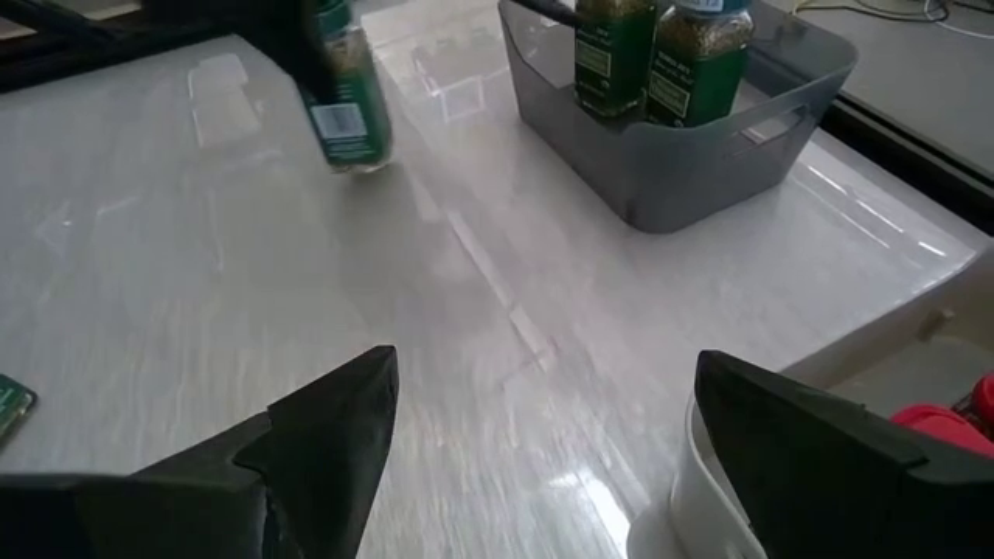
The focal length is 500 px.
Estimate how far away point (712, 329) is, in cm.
26.3
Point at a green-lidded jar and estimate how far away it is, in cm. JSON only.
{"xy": [705, 25], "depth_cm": 27.8}
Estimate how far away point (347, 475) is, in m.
0.08
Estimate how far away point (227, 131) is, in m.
0.42
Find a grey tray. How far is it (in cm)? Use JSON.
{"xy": [668, 173], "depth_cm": 26.5}
